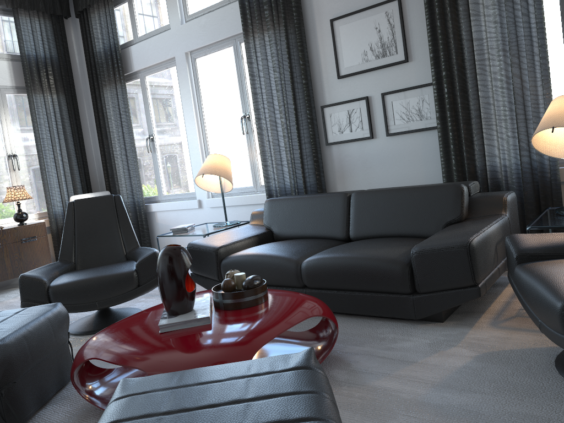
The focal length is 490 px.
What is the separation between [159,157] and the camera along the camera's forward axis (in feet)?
17.7

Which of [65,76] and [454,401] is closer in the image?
[454,401]

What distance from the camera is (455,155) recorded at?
327cm

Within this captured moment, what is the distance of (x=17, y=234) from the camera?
4.73 m

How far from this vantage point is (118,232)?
11.4 ft

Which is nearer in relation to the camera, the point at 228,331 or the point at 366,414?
the point at 366,414

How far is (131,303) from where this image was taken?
3590 millimetres

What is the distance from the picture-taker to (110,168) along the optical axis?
225 inches

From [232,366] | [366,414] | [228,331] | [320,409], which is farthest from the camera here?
[228,331]

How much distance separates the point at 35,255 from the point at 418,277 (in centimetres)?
402

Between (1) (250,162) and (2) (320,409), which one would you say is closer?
(2) (320,409)

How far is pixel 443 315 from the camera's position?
2351 mm

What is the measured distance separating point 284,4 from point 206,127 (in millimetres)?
1494

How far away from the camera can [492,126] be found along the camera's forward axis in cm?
316

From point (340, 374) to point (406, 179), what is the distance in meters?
2.01

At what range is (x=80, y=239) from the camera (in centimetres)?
342

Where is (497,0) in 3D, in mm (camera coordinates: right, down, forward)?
(1317, -1174, 2989)

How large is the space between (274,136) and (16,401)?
280 centimetres

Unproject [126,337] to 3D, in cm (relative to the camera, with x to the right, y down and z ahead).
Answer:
(-61, 57, 191)

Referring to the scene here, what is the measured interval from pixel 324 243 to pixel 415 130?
3.75 feet

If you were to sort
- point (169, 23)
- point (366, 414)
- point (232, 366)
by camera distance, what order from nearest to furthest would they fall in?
point (232, 366), point (366, 414), point (169, 23)

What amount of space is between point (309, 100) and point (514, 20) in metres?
1.59

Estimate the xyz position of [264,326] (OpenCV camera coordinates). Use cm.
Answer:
(-7, 50, 183)
